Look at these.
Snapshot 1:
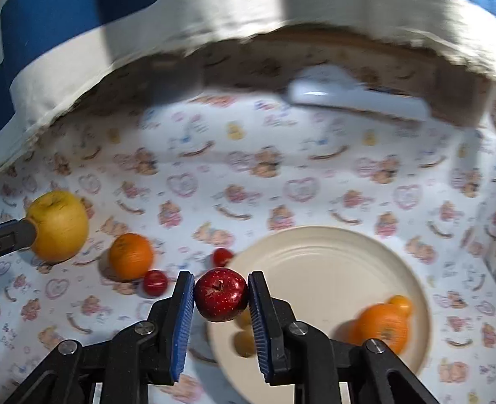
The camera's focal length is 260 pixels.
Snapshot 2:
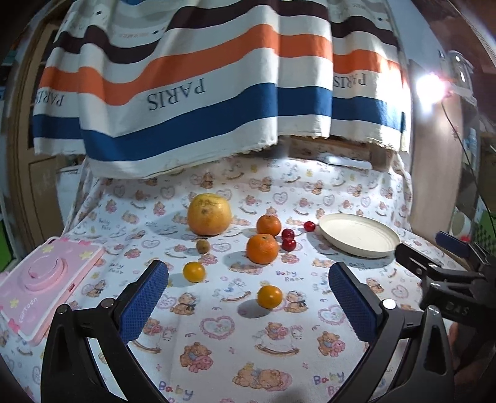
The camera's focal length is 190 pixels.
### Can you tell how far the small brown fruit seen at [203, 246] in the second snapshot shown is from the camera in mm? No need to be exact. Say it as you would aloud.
Two hundred ninety-nine millimetres

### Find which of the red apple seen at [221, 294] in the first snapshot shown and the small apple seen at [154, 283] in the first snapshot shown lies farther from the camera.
The small apple

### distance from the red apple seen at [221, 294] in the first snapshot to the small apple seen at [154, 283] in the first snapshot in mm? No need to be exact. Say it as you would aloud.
One hundred forty-one millimetres

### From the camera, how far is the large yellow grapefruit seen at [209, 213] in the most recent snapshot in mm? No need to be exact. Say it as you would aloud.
Three hundred thirty-five millimetres

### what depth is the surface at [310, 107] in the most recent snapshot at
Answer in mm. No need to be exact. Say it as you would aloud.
Three hundred thirty-nine millimetres

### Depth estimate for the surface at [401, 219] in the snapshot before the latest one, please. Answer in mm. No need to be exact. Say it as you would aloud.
Two hundred seventy-five millimetres

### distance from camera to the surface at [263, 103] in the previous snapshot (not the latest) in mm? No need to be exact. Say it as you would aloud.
Two hundred twenty-eight millimetres

